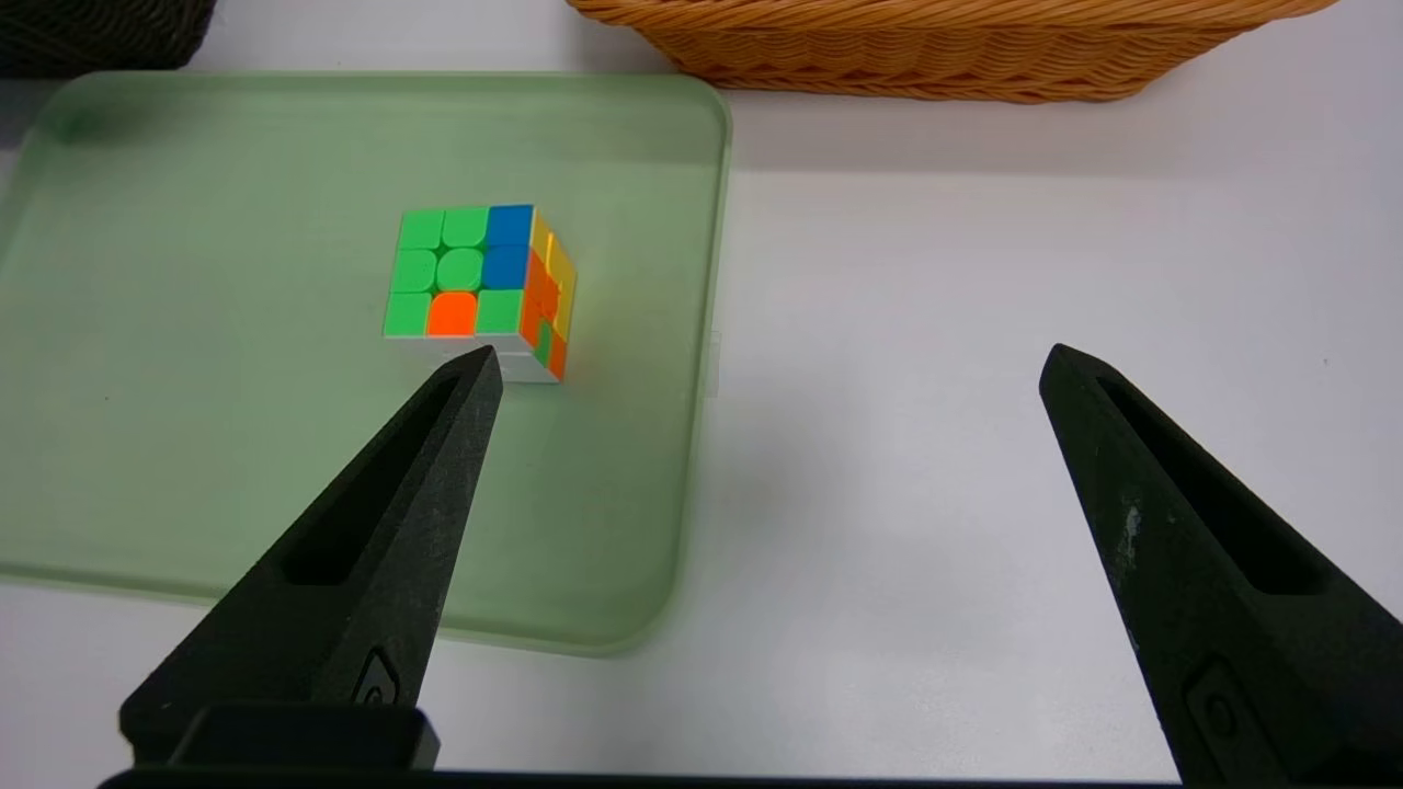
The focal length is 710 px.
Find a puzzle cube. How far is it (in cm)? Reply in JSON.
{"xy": [485, 270], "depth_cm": 27.4}
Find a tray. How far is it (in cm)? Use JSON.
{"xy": [206, 376], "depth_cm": 33.9}
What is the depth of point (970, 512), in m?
0.283
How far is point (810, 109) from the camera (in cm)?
34.9
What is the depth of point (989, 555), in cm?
27.8
